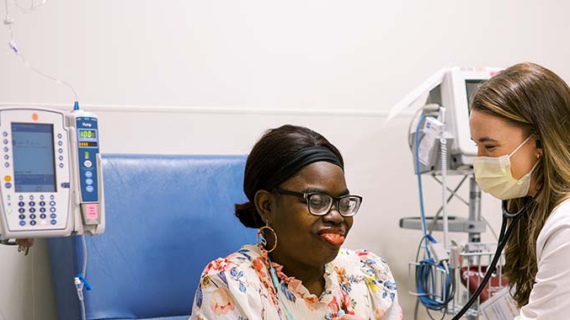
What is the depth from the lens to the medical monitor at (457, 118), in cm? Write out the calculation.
Edge pixels: (476, 69), (448, 169)
Physical span parallel to the image plane ≈ 27.4 cm
Apparent span = √((476 − 448)² + (169 − 69)²) = 104 px
Focal length ≈ 900 px
Distance from the camera = focal length × physical span / apparent span = 900 × 27.4 / 104 = 237.1 cm
